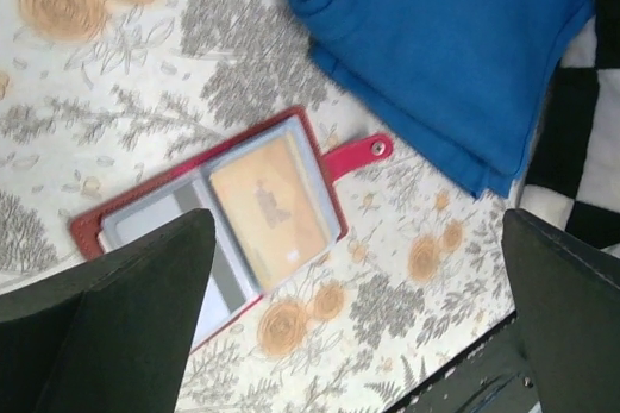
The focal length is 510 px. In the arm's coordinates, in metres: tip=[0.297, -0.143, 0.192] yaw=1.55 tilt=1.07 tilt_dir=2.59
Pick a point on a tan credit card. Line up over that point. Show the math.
Tan credit card: at (258, 183)
Spot straight below the gripper: (140, 177)
Offset right in the picture ≈ 0.067 m
Offset up in the picture ≈ -0.007 m
Picture right, in the arm's axes = (cos(yaw), sin(yaw)) = (cos(1.55), sin(1.55)) = (0.021, 1.000)
Picture up, in the arm's axes = (-sin(yaw), cos(yaw)) = (-1.000, 0.021)
Move = offset right · picture right + offset up · picture up = 0.067 · (0.021, 1.000) + (-0.007) · (-1.000, 0.021) = (0.008, 0.067) m
Target = tip + move = (0.297, -0.143) + (0.008, 0.067) = (0.305, -0.076) m
Distance to move = √(0.008² + 0.067²) = 0.067 m
Lined up to begin with (within 0.02 m)? 0.067 ≥ 0.02, so no
